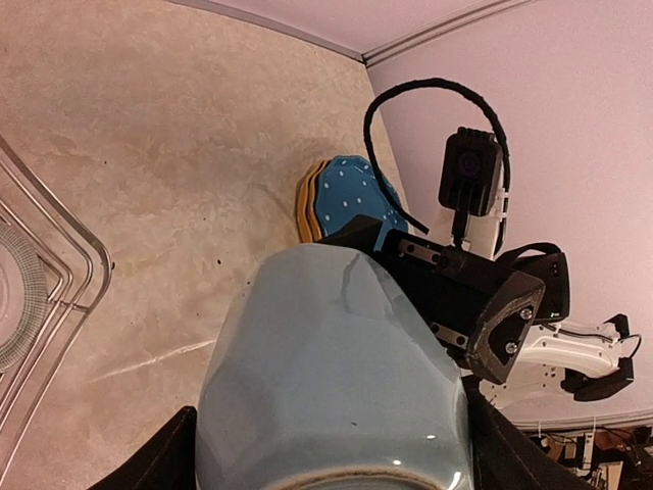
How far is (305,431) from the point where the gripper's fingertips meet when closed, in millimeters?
37

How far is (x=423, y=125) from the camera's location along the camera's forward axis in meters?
0.789

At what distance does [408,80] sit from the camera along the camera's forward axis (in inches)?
31.09

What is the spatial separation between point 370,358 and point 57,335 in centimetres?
27.5

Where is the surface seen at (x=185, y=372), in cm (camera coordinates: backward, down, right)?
(-31.6, 12.2, -13.7)

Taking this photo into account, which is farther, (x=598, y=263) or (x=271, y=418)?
(x=598, y=263)

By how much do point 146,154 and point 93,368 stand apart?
0.209m

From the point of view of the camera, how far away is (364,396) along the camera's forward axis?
0.230ft

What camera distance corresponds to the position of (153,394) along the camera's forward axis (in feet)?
0.932

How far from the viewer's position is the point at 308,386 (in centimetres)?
7.0

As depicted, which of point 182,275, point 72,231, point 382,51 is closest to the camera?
point 72,231

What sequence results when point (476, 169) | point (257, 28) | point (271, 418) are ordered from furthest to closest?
1. point (257, 28)
2. point (476, 169)
3. point (271, 418)

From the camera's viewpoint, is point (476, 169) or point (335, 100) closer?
point (476, 169)

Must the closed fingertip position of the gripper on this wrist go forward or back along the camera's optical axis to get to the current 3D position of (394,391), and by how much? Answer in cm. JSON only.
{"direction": "back", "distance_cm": 2.1}

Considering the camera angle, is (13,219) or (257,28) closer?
(13,219)

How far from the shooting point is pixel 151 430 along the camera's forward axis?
0.273m

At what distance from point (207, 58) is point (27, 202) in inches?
11.34

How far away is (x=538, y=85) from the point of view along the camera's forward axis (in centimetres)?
62.0

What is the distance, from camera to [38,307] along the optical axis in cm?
18.8

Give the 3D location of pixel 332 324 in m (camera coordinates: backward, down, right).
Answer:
(-0.091, 0.020, 0.001)

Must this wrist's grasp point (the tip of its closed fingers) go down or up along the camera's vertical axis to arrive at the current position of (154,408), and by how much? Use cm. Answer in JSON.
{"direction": "down", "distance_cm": 9.8}

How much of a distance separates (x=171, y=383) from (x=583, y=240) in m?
0.770

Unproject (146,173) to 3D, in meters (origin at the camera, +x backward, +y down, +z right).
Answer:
(-0.322, -0.072, -0.179)

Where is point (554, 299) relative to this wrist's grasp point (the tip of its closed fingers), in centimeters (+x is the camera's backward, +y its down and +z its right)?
(-14.0, -1.0, 17.0)

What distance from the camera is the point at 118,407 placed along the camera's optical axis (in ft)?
0.837

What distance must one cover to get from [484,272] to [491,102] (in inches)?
25.23

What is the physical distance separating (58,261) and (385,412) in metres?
0.291
